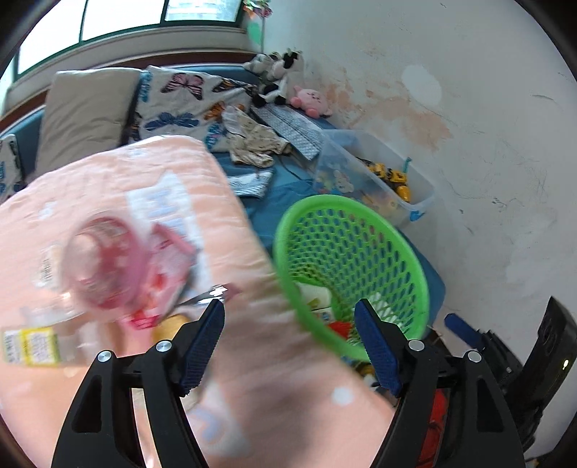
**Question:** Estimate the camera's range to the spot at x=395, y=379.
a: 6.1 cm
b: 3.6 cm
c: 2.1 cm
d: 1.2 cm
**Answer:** a

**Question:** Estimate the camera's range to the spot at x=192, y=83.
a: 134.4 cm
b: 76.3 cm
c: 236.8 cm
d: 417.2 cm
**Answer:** b

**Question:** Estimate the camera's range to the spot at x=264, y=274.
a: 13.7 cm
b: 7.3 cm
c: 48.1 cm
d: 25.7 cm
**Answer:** d

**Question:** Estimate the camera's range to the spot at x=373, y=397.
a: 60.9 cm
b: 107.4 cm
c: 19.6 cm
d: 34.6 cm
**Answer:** c

